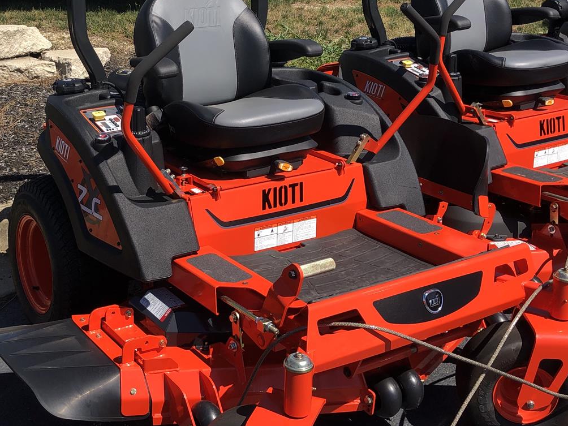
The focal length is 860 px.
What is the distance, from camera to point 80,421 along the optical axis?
319cm

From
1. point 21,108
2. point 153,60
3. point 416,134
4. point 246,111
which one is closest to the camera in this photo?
point 153,60

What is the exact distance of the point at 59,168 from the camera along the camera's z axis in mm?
3674

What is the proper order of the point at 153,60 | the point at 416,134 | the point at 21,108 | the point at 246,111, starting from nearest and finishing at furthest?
the point at 153,60
the point at 246,111
the point at 416,134
the point at 21,108

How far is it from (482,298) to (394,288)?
1.27 ft

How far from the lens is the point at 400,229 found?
3.59 metres

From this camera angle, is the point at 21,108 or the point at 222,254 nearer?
the point at 222,254

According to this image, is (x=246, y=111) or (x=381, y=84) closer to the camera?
(x=246, y=111)

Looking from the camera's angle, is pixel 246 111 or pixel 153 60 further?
pixel 246 111

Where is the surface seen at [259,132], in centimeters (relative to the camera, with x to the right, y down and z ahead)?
(-10, -33, 347)

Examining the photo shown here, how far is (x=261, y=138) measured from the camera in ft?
11.4

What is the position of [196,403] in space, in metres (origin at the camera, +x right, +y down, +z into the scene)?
(-0.29, 0.63, 2.88)

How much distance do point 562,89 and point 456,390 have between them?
2.54m

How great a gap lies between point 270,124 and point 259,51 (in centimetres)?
69

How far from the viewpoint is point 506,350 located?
3.00 m

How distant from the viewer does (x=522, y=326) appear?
119 inches

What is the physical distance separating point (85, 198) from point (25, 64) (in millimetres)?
3585

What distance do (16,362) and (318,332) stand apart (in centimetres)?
110

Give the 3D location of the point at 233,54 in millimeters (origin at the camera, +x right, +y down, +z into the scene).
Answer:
(-236, -741, 3999)

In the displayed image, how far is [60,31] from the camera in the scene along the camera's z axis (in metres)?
7.81

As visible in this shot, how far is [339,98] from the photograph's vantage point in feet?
13.1

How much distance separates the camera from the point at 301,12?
32.8ft

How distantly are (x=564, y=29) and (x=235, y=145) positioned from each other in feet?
11.3
